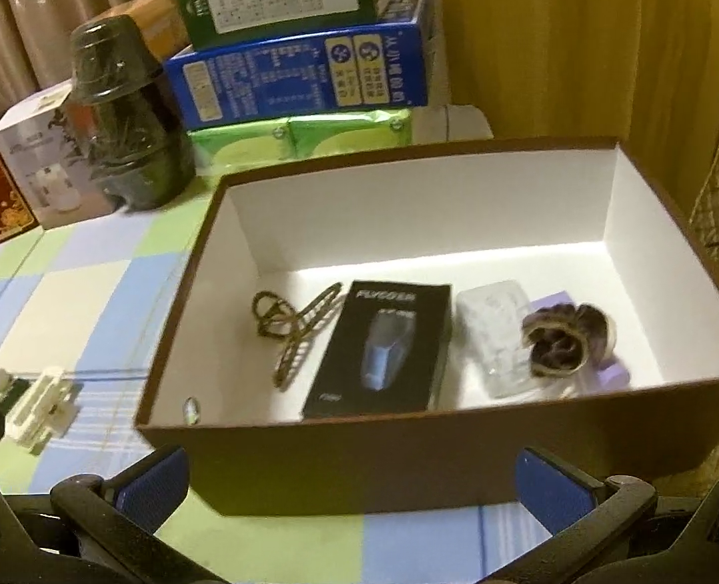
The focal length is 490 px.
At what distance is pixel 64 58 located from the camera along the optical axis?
4.404 ft

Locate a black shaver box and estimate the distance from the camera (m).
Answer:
(384, 349), 0.334 m

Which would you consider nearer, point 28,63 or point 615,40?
point 615,40

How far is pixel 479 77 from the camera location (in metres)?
0.66

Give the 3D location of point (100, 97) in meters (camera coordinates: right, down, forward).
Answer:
(-0.288, -0.225, 0.477)

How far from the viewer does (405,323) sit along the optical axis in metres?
0.35

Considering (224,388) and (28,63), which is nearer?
(224,388)

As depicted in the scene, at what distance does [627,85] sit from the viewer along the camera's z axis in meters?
0.65

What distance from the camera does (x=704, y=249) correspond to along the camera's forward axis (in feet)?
0.87

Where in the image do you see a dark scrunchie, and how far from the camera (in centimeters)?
[566, 335], 29.0 centimeters

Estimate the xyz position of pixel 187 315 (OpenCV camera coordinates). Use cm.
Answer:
(-10.9, 1.4, 30.6)

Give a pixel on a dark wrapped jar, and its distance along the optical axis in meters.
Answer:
(127, 129), 0.527 meters

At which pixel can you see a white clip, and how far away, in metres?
(43, 401), 0.372 metres

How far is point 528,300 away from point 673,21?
1.907 feet

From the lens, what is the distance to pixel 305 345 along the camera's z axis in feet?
1.34

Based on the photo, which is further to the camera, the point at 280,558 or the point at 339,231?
the point at 339,231

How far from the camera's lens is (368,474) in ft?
0.83

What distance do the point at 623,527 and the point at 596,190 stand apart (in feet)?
1.29

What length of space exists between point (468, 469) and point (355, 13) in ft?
1.34

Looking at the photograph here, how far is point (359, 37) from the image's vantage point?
1.440 feet

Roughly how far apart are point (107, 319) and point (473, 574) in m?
0.42

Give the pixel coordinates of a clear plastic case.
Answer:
(494,327)
